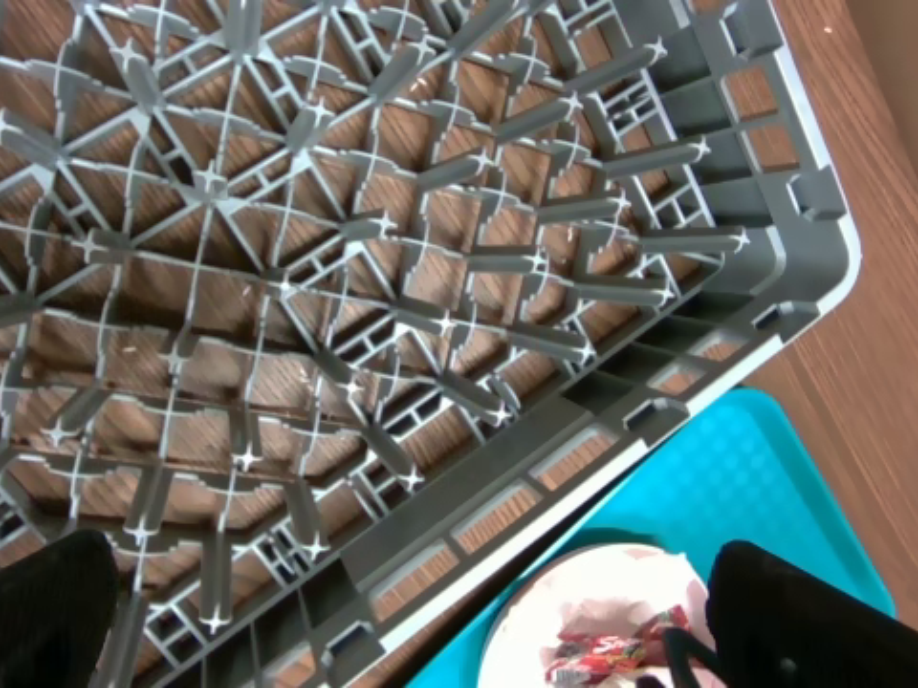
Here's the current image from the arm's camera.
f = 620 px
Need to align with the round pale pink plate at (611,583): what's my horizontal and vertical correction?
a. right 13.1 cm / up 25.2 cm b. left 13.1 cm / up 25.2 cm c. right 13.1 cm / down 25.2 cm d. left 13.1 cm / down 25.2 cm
c
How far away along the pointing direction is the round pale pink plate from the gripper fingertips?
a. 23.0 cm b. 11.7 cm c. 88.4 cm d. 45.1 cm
a
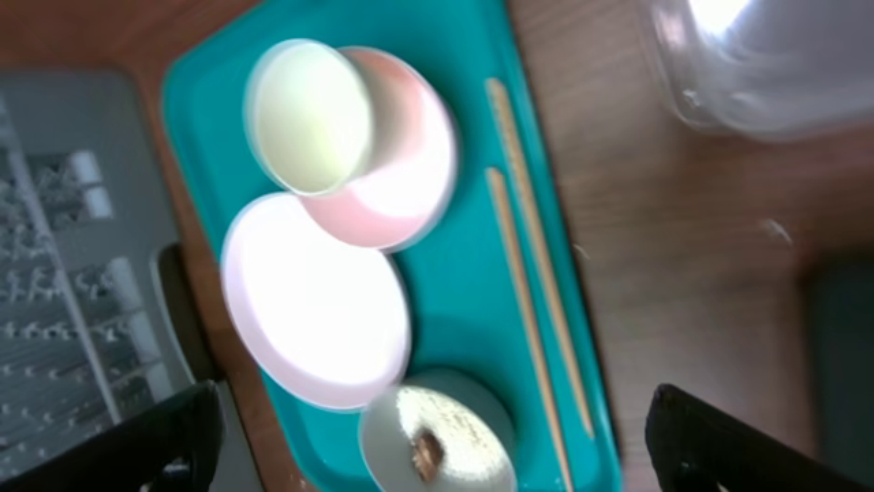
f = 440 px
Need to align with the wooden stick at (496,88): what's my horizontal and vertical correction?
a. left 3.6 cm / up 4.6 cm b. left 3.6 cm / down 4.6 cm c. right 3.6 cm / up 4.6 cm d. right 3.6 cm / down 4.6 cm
c
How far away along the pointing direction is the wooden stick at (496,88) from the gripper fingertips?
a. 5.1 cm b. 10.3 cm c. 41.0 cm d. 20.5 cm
d
